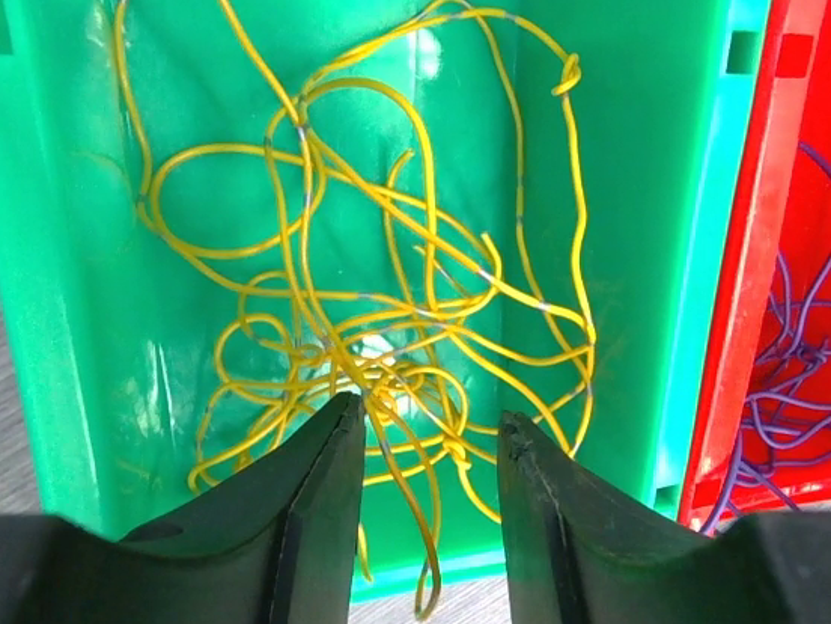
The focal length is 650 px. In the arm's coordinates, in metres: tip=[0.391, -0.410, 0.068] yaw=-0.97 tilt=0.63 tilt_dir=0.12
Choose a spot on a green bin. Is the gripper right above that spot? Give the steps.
Green bin: pixel (45, 275)
Where the gripper would land: (393, 369)
Offset right in the image ≈ -0.064 m
Offset up in the image ≈ 0.045 m
Image right, in the arm's axes = (cos(yaw), sin(yaw)) = (cos(-0.97), sin(-0.97)) = (0.565, -0.825)
Image up, in the arm's axes = (-sin(yaw), cos(yaw)) = (0.825, 0.565)
Move = offset right × image right + offset up × image up = -0.064 × (0.565, -0.825) + 0.045 × (0.825, 0.565) = (0.001, 0.078) m
Target = tip + move = (0.391, -0.410) + (0.001, 0.078) = (0.392, -0.332) m
Length of the move = √(0.001² + 0.078²) = 0.078 m
Lined up (within 0.02 m)? 0.078 ≥ 0.02, so no
